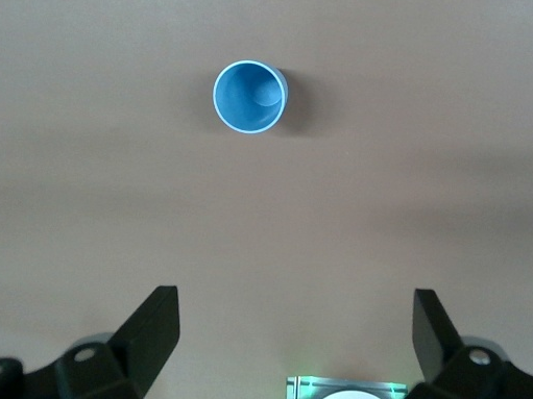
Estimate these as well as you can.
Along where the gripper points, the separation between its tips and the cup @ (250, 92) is 38.4 cm.
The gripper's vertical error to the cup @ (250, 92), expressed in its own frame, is 9.3 cm up.
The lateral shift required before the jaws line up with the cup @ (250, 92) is 8.5 cm to the left.
